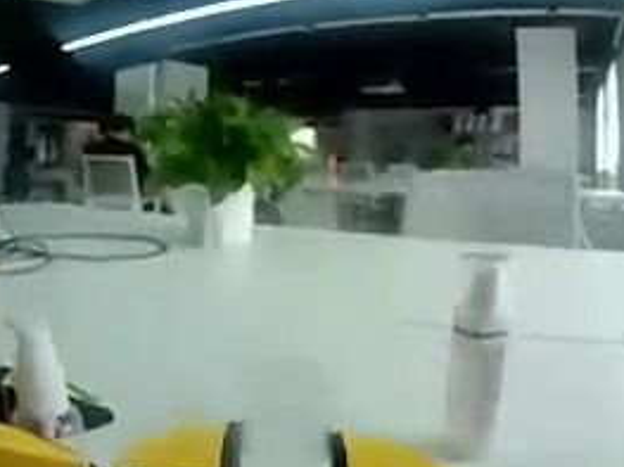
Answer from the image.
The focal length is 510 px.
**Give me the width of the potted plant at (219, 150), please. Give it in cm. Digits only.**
27.3

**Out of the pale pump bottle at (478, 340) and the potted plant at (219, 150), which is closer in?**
pale pump bottle

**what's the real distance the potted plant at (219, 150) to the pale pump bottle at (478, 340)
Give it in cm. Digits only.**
74.7

